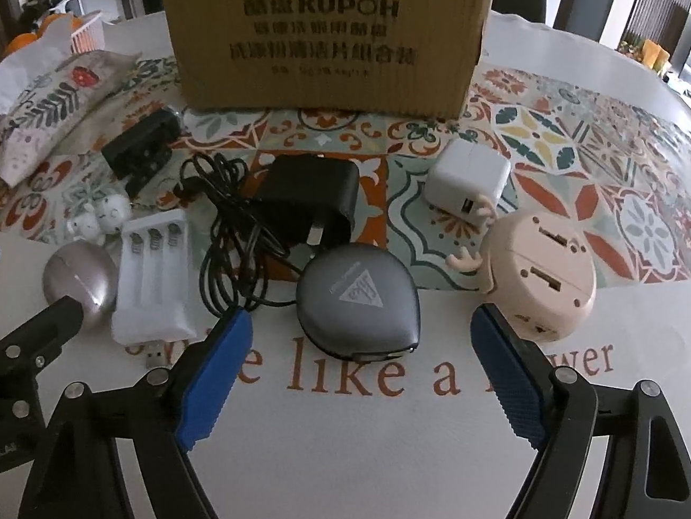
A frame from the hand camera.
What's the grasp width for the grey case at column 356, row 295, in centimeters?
Approx. 5.2 centimeters
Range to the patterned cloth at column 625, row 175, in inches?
Approx. 9.3 inches
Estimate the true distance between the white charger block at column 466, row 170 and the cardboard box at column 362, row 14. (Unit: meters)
Approx. 0.117 meters
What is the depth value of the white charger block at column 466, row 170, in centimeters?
Approx. 17.8 centimeters
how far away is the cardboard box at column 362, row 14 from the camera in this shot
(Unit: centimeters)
Approx. 17.7 centimeters
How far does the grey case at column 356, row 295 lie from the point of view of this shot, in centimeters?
Approx. 13.2 centimeters
